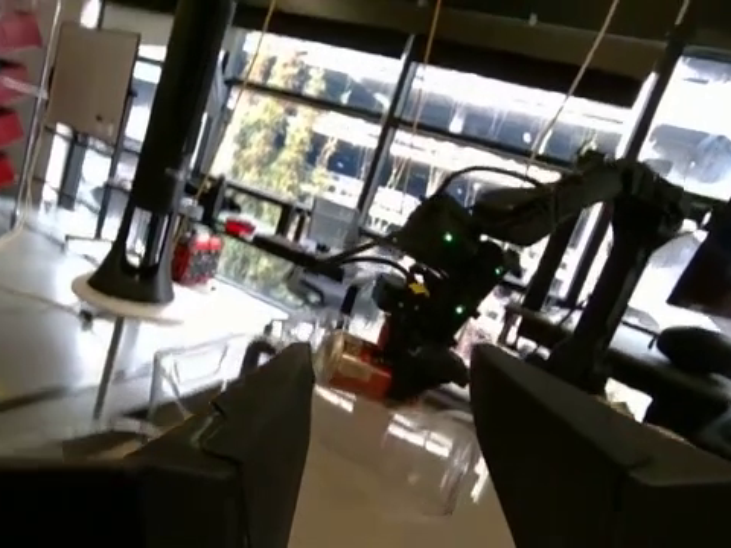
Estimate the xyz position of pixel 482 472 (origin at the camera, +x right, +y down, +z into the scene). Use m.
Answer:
(0.141, 0.242, 0.606)

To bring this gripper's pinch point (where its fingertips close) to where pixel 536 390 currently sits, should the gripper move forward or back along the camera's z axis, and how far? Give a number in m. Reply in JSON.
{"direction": "back", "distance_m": 0.030}

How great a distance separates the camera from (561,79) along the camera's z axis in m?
3.298

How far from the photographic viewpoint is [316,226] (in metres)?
3.562

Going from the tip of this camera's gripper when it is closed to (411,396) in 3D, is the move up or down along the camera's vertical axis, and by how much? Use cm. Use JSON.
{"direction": "down", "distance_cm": 12.0}

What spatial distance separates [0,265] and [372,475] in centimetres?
348.1

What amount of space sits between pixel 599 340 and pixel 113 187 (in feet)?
12.794

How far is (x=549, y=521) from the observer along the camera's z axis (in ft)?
0.242

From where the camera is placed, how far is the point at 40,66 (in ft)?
12.879

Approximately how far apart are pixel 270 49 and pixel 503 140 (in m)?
1.947

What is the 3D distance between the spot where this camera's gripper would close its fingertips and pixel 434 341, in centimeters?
43.9

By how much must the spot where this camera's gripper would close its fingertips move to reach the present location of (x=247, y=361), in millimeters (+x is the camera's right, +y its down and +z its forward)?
(-167, 101, 564)

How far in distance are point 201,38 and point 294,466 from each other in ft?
4.857

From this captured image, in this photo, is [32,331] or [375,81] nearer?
[32,331]

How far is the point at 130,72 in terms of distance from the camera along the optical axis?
3518mm

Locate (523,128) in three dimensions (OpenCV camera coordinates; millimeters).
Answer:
(1060, -984, 3411)

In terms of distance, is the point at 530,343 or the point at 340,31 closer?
the point at 530,343

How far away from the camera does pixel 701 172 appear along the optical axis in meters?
3.155

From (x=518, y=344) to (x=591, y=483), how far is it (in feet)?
3.936

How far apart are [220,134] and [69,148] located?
50.64 inches

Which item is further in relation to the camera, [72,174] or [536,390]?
[72,174]

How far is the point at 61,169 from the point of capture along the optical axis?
4013mm

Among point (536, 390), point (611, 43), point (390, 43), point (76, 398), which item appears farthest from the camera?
point (390, 43)

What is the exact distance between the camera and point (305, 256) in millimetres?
2176

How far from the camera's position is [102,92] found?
11.826 ft

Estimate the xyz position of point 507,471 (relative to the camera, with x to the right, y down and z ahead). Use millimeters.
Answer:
(24, 34, 86)

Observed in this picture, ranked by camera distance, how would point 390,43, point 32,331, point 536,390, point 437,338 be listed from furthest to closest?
point 390,43 → point 32,331 → point 437,338 → point 536,390
